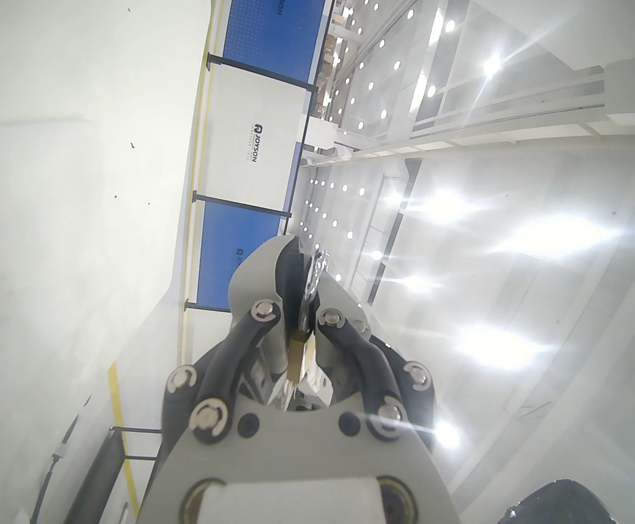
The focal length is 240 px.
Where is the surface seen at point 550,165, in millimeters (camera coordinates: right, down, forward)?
(4253, -1679, 3842)

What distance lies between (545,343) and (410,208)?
4.35 m

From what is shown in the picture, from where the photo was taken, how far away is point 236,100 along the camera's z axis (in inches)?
100.48

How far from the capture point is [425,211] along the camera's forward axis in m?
6.28

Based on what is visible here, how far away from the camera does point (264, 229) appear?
3151 mm

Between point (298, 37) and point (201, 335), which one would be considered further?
point (201, 335)

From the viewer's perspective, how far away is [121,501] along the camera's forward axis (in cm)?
203.7

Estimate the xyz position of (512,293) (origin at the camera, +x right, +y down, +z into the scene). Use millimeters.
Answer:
(3797, 581, 4245)

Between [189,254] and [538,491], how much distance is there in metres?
3.47

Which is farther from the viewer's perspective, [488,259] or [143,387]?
[488,259]

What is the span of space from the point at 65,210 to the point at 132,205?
0.13 metres

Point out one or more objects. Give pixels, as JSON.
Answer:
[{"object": "key", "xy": [316, 265]}]

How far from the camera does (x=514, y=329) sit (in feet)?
13.57

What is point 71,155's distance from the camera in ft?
0.61

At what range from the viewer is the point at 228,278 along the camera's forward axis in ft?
10.99

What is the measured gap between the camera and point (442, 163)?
6.00 metres

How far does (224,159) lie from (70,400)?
2.97 meters
